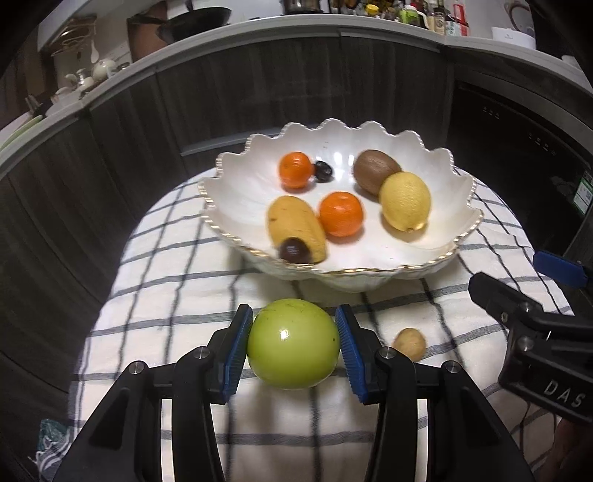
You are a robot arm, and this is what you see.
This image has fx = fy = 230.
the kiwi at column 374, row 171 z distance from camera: 232mm
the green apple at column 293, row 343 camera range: 93mm
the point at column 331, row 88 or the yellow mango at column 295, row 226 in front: the yellow mango at column 295, row 226
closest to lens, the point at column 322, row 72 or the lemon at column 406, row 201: the lemon at column 406, row 201
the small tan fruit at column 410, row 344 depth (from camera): 131mm
